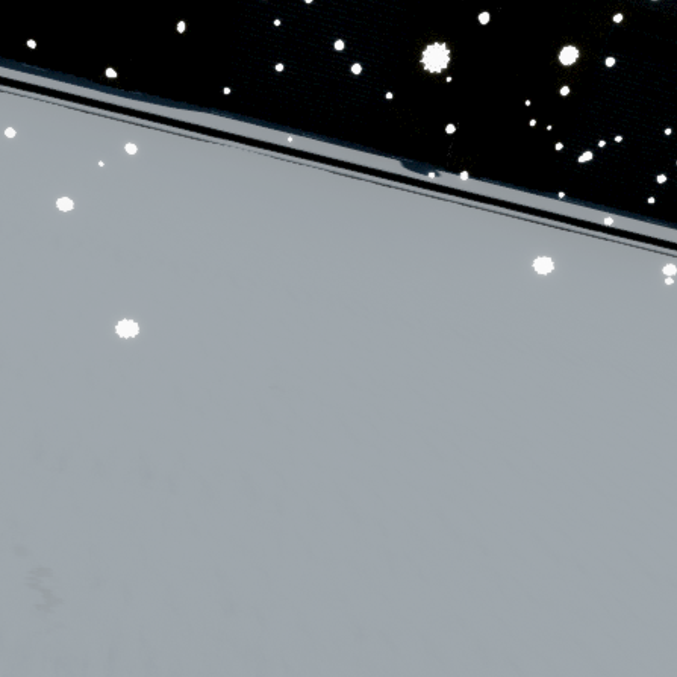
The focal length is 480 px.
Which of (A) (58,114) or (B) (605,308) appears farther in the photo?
(A) (58,114)

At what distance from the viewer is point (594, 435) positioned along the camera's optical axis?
4.48 meters

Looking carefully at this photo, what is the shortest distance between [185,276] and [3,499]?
2.89m

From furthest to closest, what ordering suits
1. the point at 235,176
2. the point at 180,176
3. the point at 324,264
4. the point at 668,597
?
the point at 235,176, the point at 180,176, the point at 324,264, the point at 668,597

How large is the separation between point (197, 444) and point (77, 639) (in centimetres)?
121

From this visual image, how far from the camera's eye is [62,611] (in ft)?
7.50

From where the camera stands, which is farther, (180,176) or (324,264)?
(180,176)

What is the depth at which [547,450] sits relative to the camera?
13.6 feet

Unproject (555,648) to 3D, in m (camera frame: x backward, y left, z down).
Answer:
(-2.76, -1.12, 1.58)

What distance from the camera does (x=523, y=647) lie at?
273 centimetres

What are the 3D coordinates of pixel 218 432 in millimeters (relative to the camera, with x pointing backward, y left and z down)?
(-3381, 819, 619)

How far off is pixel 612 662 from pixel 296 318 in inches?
134

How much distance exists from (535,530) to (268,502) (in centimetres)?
177

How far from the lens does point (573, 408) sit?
479cm

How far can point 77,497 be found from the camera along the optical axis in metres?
2.73

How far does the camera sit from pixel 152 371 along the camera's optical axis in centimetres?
372

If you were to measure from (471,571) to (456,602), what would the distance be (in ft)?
0.76

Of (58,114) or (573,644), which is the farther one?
(58,114)

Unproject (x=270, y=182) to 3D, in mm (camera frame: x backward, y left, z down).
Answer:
(-8925, 1308, -3000)

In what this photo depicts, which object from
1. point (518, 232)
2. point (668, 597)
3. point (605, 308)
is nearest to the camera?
point (668, 597)

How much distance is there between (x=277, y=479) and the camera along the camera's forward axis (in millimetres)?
3178

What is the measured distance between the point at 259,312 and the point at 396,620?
2949mm

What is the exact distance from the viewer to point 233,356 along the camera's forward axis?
13.6 feet
